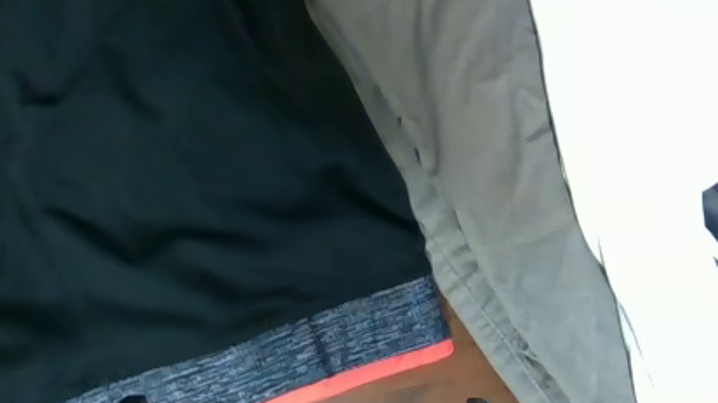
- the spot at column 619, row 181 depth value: 329 millimetres
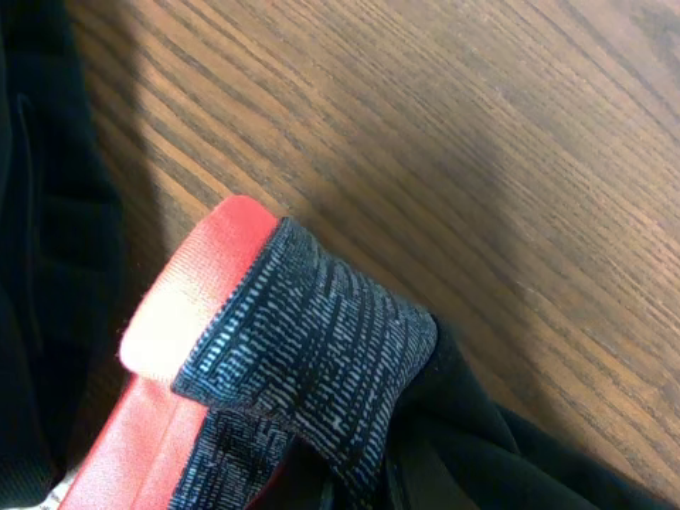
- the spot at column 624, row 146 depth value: 224 millimetres
